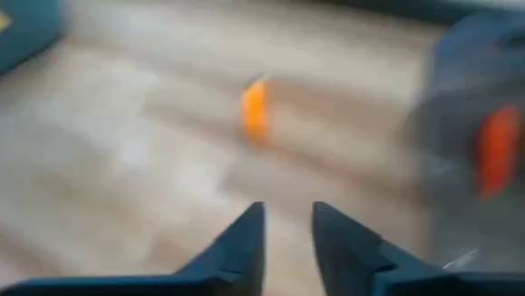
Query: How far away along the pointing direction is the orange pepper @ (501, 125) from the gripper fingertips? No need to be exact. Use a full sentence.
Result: Depth-wise, along the approach, the orange pepper @ (501, 125) lies in front of the fingers by 11 centimetres.
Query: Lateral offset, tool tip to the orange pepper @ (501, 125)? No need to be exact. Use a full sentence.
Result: The left/right gap between the gripper fingers and the orange pepper @ (501, 125) measures 16 centimetres right.
